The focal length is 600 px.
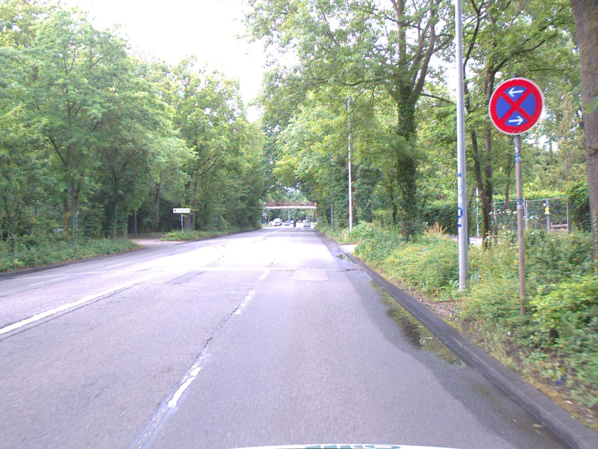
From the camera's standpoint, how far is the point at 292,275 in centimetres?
1665

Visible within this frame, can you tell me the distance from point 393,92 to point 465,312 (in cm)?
1399

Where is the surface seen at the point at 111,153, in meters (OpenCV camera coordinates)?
(-10.34, -3.75, 33.78)

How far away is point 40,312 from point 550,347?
25.0ft

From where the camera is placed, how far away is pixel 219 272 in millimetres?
17262

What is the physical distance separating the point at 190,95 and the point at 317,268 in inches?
1757

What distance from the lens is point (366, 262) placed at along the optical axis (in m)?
20.0

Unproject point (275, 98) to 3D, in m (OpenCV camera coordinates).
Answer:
(-0.73, -3.71, 18.72)

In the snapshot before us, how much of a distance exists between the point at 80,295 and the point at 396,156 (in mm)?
10481

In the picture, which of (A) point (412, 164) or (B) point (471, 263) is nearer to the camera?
(B) point (471, 263)

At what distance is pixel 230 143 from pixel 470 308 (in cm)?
5224

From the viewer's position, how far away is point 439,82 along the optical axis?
2410cm

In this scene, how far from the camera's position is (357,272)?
684 inches

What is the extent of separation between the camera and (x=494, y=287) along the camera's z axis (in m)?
7.98

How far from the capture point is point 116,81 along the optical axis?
3040cm

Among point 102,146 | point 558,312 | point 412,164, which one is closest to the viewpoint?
point 558,312

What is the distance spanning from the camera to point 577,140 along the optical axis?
122ft

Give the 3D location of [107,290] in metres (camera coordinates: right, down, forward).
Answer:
(-3.98, 1.31, 12.75)

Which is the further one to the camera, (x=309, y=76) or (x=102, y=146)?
(x=102, y=146)

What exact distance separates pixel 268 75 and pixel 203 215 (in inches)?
2150

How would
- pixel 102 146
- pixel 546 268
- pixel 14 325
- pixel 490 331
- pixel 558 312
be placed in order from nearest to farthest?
pixel 558 312, pixel 490 331, pixel 546 268, pixel 14 325, pixel 102 146

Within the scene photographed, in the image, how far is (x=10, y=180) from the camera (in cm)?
2253
